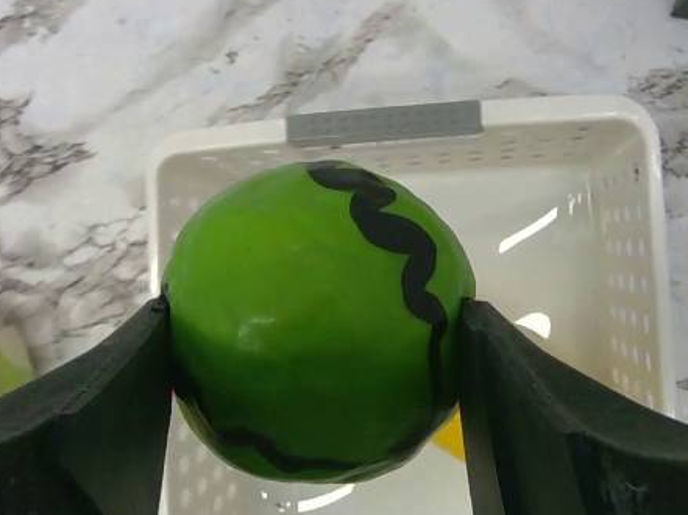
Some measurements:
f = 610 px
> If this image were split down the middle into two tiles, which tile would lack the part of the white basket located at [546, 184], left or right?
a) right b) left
b
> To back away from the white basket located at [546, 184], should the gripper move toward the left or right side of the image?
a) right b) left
b
